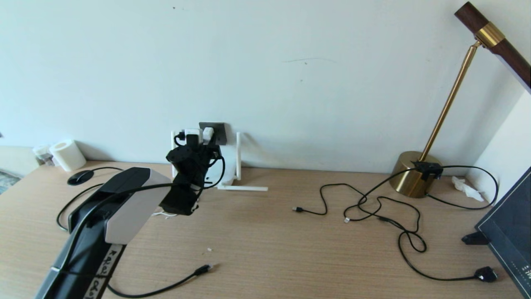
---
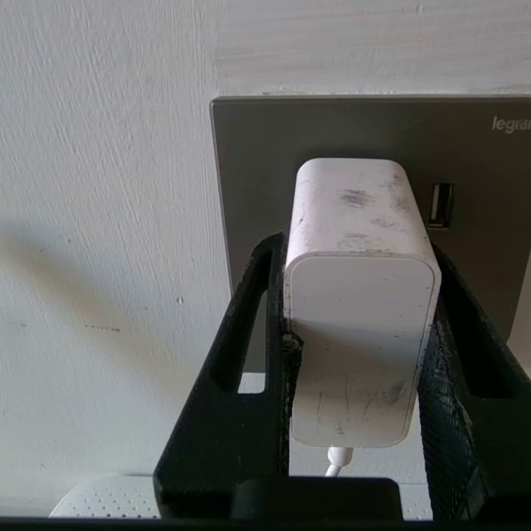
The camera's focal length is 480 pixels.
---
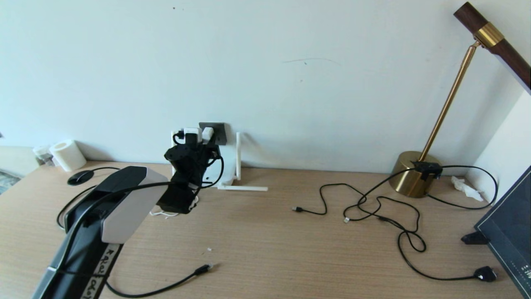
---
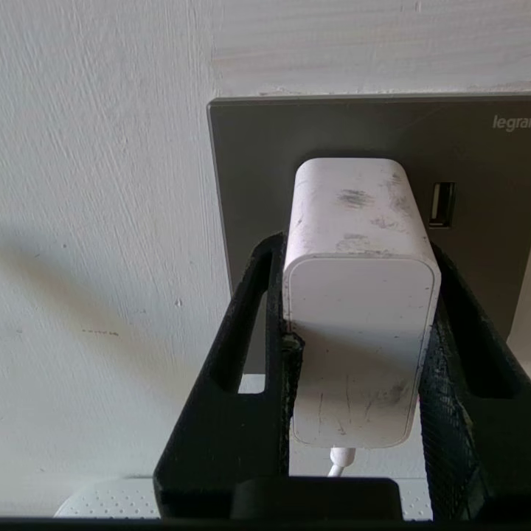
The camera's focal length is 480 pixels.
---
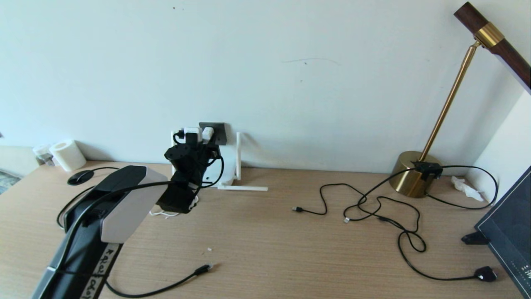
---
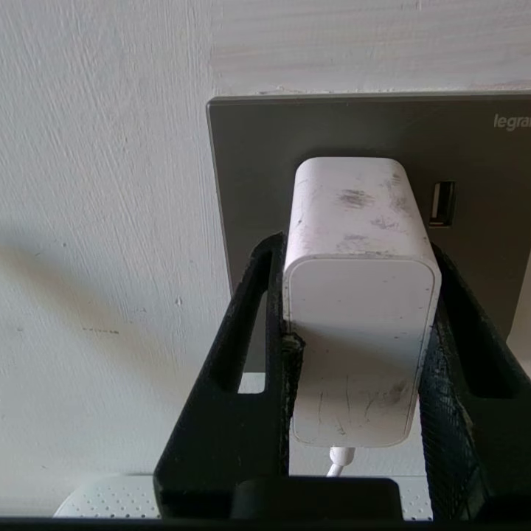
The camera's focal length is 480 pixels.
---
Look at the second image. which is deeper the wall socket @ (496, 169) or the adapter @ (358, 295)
The wall socket
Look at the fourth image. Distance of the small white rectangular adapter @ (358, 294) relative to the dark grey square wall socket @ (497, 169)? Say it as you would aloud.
Five centimetres
